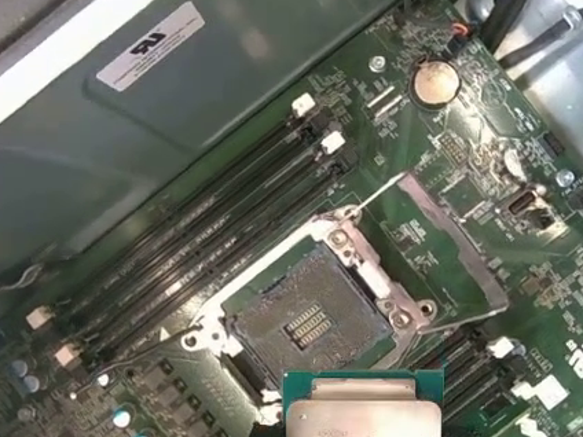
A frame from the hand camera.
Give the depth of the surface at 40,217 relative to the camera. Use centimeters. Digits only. 19.8
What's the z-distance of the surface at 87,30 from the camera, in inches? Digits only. 4.2
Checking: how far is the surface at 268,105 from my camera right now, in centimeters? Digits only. 25.5
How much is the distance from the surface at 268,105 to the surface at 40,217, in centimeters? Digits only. 11.0
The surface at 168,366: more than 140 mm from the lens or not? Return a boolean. true
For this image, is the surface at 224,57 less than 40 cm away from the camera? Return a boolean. true
